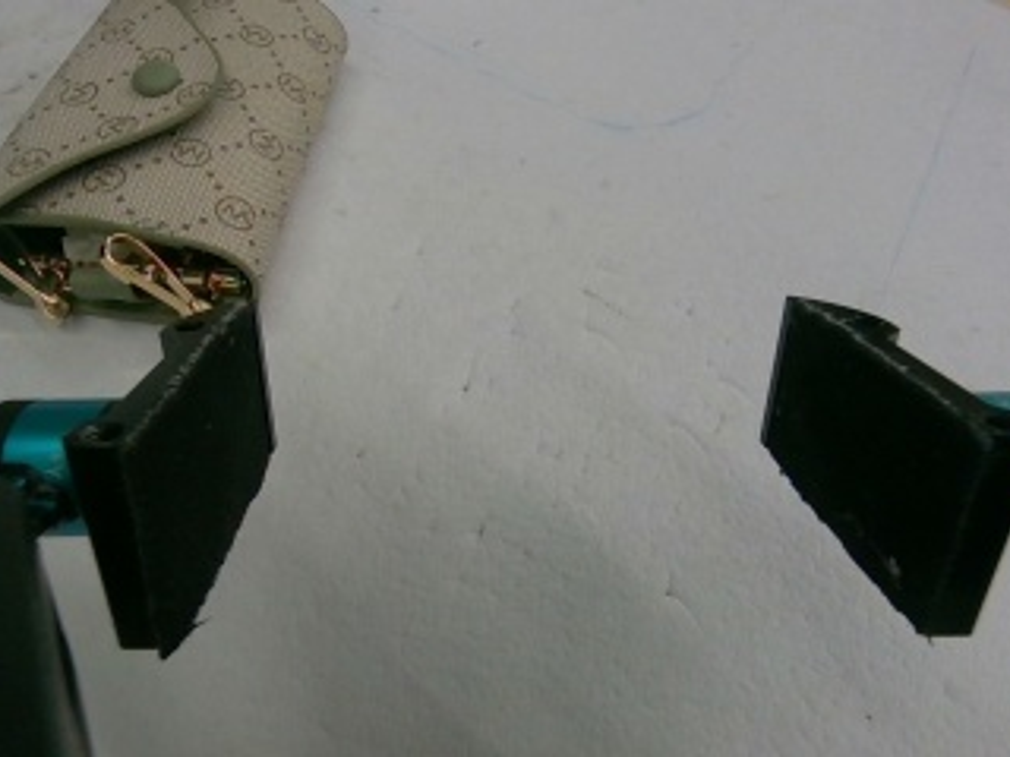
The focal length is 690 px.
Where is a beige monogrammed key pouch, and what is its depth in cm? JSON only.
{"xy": [118, 222], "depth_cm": 13.6}
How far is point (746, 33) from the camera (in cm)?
25.6
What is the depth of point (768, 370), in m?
0.165
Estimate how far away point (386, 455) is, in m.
0.141
